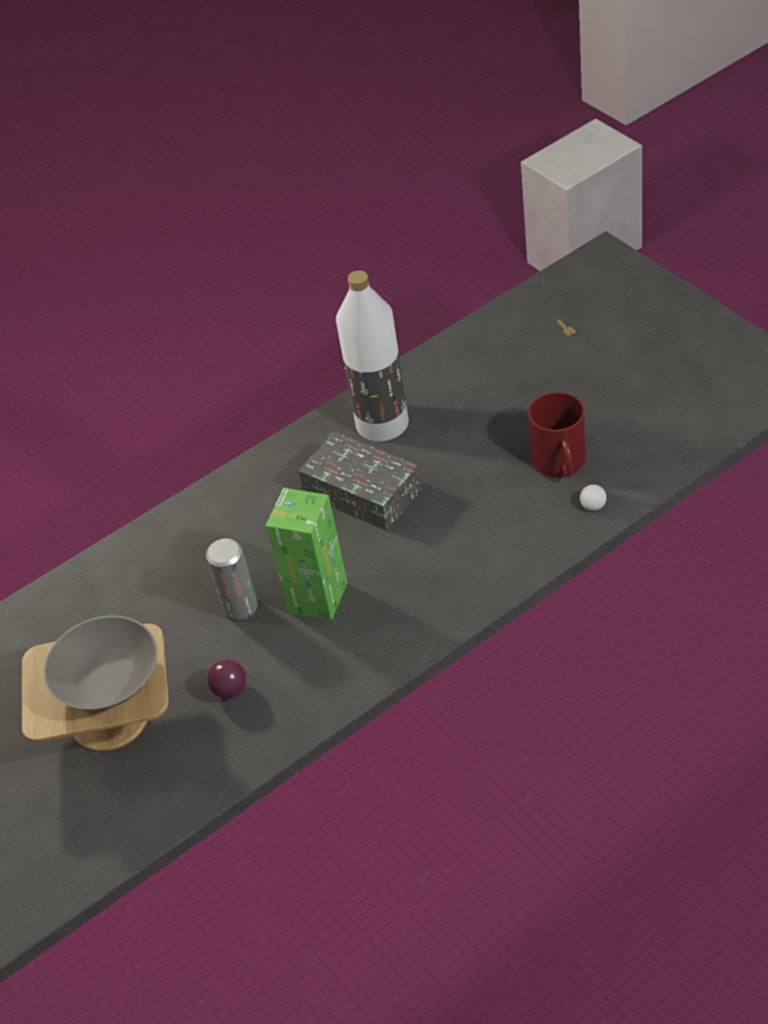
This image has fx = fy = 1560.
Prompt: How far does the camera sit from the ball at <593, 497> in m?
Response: 2.38 meters

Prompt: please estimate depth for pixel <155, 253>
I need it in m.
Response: 4.32 meters

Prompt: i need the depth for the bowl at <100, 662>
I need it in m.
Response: 2.20 meters

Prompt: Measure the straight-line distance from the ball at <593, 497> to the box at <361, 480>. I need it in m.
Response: 0.36 meters

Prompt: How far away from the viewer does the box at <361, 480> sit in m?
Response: 2.43 meters

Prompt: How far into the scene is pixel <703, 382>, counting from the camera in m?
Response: 2.57 meters

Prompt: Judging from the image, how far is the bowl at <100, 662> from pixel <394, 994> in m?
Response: 0.97 meters

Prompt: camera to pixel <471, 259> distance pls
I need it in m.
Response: 4.14 meters

